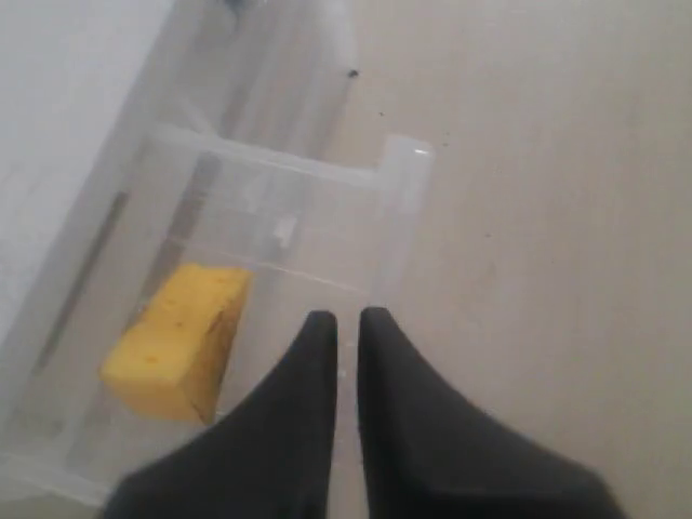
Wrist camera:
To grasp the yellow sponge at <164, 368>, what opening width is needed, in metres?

0.04 metres

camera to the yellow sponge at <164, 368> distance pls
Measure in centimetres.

20 centimetres

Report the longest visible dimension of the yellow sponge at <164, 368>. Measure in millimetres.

67 millimetres

